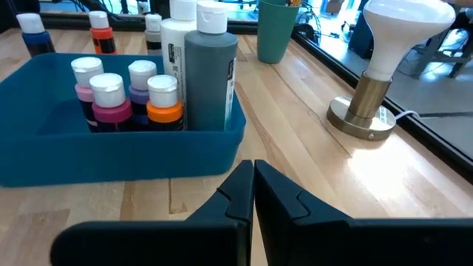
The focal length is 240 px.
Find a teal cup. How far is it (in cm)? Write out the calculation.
Location: (276, 18)
Opposite edges: (258, 30), (290, 32)
Apparent size = sqrt((290 - 258)^2 + (32 - 30)^2) = 32 px
Physical size: about 6.8 cm
Distance from the camera = focal length * physical size / apparent size = 240 * 6.8 / 32 = 51.0 cm
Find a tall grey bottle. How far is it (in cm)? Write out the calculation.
Location: (211, 43)
Opposite edges: (185, 65), (235, 65)
Apparent size = 235 - 185 = 50 px
Physical size: about 4.6 cm
Distance from the camera = focal length * physical size / apparent size = 240 * 4.6 / 50 = 22.1 cm
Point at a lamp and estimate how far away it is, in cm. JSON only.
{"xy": [404, 21], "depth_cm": 25.6}
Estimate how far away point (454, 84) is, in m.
3.036
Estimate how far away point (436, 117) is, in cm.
232.0
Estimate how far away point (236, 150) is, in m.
0.251
